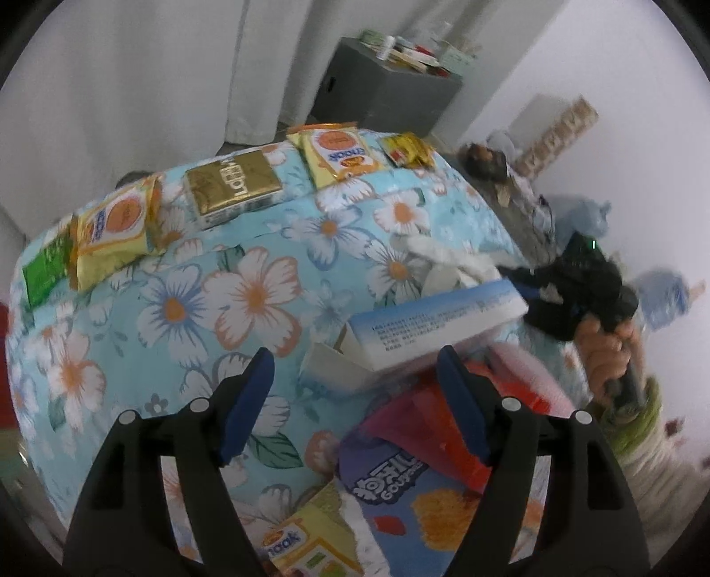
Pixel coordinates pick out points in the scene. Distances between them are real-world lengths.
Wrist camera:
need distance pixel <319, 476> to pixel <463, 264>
Close to 20.6 centimetres.

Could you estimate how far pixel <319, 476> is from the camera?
13.9 centimetres or so.

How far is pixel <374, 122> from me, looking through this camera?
93.3 centimetres from the camera.

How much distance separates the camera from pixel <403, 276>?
I'd say 21.6 centimetres.

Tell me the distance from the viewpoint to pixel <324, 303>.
18.7 centimetres from the camera.

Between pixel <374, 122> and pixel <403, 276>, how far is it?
95.2 centimetres

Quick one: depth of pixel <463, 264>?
It's 23.4 centimetres away.

